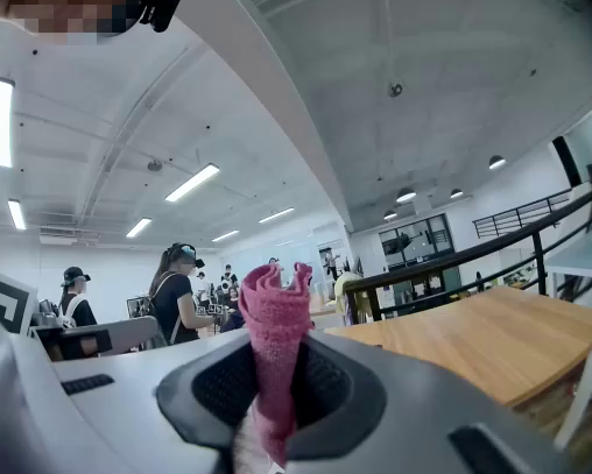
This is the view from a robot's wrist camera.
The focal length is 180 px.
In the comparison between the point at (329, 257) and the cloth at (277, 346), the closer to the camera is the cloth at (277, 346).
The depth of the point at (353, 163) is 4.14 metres.
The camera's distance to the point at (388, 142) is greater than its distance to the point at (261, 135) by 0.59 metres.
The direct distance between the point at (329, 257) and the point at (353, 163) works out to 2.93 metres.
